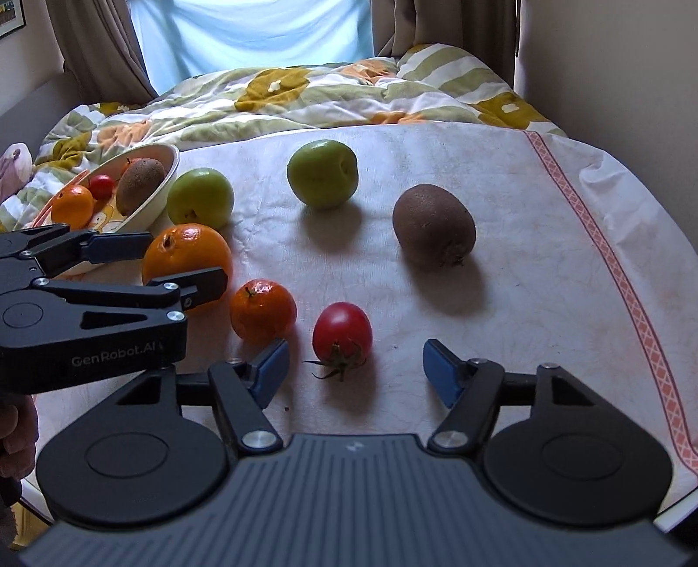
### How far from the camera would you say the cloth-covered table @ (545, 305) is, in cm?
17.8 cm.

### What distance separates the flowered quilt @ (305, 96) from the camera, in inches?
31.0 in.

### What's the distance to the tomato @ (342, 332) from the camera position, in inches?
5.9 in.

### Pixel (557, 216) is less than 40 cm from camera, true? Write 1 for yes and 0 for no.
1

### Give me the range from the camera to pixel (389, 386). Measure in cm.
15.7 cm.

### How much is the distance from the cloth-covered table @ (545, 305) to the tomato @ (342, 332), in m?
0.129 m.

